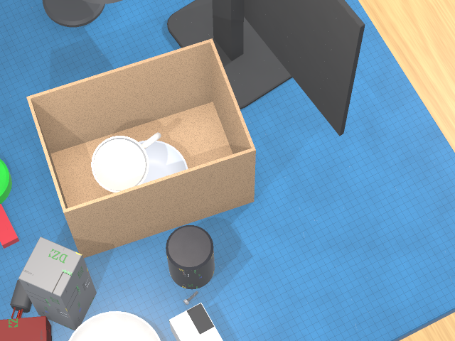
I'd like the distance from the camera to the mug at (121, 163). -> 2.02 m
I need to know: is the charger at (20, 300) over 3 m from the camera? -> no
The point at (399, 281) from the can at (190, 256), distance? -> 0.35 m
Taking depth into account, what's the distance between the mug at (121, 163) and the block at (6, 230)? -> 0.22 m
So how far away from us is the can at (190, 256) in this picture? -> 1.90 m
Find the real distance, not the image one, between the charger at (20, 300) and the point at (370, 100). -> 0.68 m
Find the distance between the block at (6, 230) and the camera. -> 2.02 m
